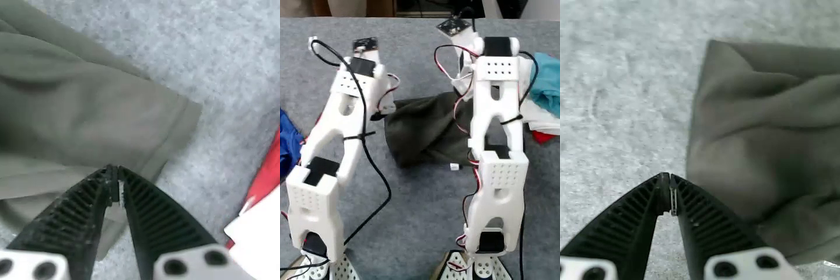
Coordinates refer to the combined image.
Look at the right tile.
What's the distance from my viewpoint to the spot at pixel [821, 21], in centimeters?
16.3
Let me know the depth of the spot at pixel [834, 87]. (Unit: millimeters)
163
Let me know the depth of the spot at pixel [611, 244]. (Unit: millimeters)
83
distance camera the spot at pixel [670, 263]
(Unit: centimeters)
21.4
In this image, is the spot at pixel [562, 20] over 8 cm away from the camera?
Yes
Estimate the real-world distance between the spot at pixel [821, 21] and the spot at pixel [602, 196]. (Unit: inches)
7.2
